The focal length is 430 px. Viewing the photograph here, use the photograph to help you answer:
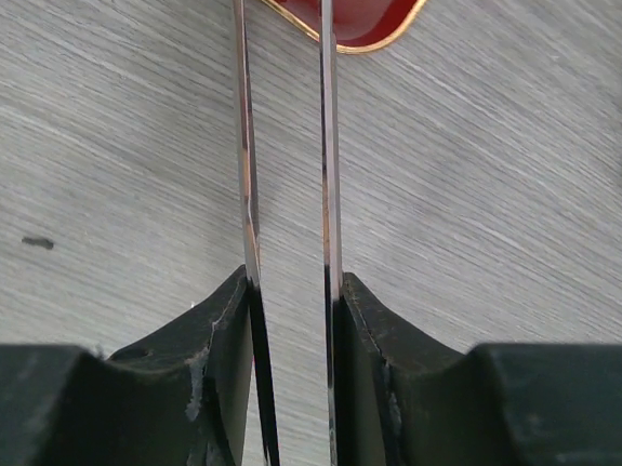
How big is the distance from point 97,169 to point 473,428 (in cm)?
19.5

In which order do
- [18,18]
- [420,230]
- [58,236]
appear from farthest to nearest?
1. [420,230]
2. [58,236]
3. [18,18]

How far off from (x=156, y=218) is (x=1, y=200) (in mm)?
66

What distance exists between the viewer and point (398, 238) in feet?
0.741

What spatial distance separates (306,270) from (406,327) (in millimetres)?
129

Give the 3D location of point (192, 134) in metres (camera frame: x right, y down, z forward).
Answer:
(-0.055, -0.045, 0.193)

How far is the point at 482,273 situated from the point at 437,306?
0.105 ft

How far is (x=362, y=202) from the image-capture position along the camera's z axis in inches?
8.54

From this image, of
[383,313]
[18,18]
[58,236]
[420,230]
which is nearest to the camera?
[383,313]

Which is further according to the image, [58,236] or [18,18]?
[58,236]

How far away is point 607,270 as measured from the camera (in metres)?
0.258

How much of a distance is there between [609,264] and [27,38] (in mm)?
326

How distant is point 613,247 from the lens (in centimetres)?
25.4

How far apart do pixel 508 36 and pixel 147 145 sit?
7.21 inches

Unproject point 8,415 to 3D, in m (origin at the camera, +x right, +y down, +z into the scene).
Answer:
(-0.022, 0.013, 0.030)

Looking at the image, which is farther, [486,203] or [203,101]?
[486,203]

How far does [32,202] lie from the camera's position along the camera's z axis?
18.7 cm

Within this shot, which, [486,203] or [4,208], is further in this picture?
[486,203]

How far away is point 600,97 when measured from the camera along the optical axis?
227mm

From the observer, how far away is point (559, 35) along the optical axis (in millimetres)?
214

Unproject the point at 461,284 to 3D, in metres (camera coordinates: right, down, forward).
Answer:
(0.085, 0.029, 0.241)

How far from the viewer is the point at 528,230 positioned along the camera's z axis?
0.240 m

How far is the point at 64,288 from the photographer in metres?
0.199
